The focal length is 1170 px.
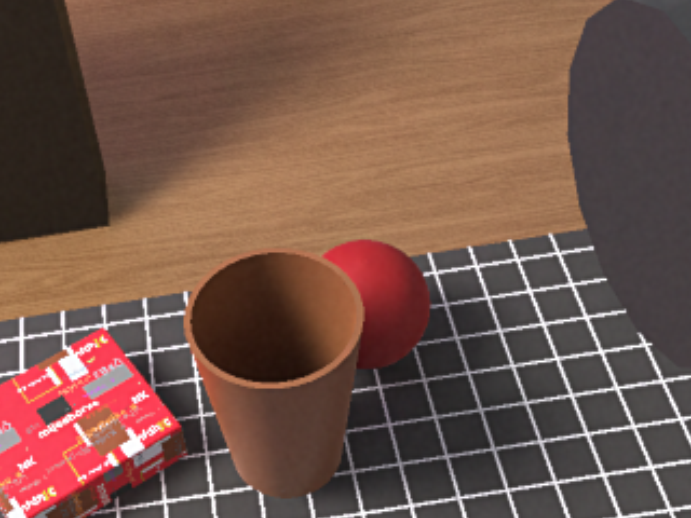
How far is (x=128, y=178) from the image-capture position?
1.831 m

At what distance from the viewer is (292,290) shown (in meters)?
0.548

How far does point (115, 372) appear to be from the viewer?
0.590 m

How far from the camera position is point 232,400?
501 mm

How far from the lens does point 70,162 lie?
1647 millimetres

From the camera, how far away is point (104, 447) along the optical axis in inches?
22.07

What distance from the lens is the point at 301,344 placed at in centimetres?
57.2

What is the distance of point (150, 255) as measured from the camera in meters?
1.721

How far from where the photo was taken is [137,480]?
22.59 inches
